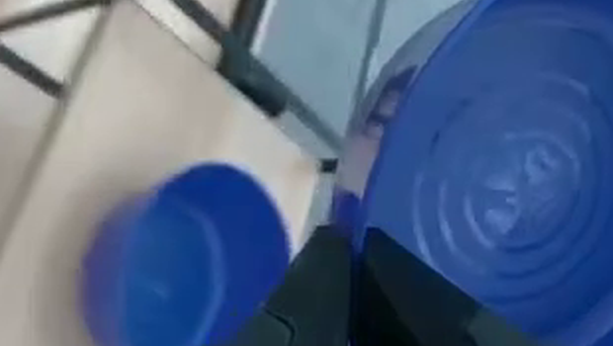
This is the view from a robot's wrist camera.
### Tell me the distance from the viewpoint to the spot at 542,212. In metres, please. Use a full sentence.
The estimated depth of the spot at 542,212 from the camera is 0.151 metres.

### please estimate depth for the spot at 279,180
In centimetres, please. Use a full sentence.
In camera coordinates, the spot at 279,180 has a depth of 43.0 centimetres.

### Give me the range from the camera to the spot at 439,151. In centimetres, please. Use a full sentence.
The spot at 439,151 has a depth from the camera of 14.0 centimetres.

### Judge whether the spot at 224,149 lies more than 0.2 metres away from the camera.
yes

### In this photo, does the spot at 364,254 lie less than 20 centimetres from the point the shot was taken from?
yes

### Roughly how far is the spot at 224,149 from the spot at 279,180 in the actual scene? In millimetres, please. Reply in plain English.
Straight-line distance, the spot at 224,149 to the spot at 279,180: 56 millimetres.

